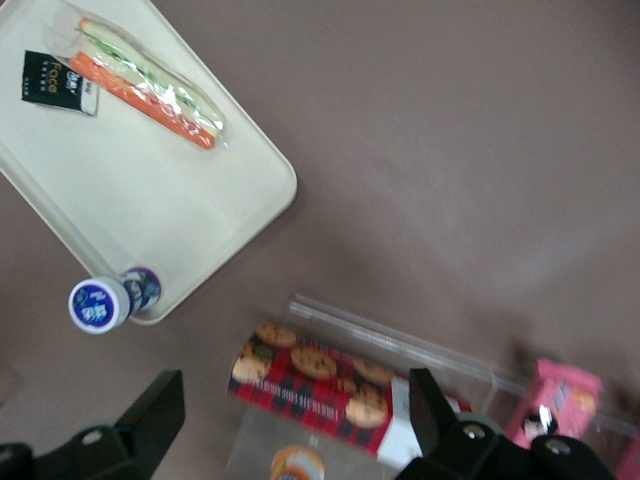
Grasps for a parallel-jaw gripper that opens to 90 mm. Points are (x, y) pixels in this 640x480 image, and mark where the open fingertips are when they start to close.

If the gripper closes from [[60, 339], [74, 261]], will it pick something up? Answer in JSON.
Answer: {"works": false, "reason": "misses"}

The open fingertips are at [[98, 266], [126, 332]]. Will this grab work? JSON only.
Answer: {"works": true}

